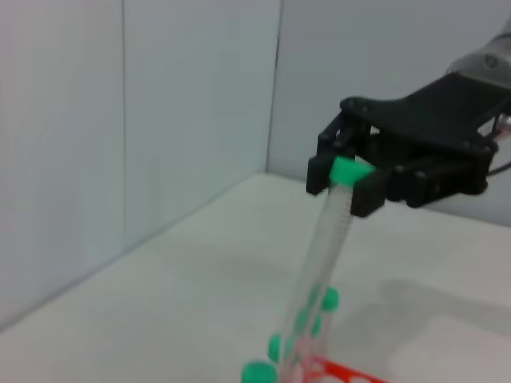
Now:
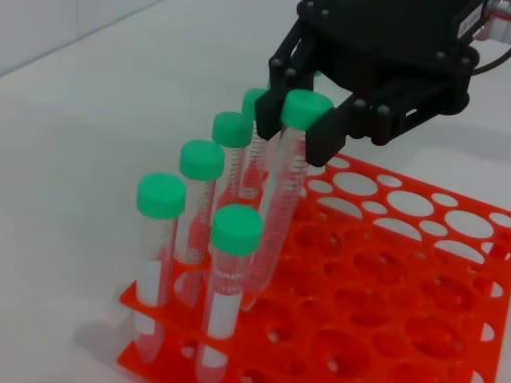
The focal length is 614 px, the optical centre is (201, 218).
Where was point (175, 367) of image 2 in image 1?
out of view
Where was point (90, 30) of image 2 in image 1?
[133, 243]
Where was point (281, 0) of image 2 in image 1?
[303, 198]
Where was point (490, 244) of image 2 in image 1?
out of view
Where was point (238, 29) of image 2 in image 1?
[265, 231]
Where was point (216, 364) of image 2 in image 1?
out of view
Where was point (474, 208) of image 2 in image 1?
out of view
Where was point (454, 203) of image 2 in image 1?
out of view
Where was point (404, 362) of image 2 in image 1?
out of view
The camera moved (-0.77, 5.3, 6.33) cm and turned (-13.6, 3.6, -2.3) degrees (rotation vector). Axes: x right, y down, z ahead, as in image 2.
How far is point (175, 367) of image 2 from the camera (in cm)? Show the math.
Match in image 1: out of view, so can't triangulate
Estimated depth ≈ 31.9 cm
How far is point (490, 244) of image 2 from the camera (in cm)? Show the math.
Match in image 1: out of view, so can't triangulate
Estimated depth ≈ 38.7 cm
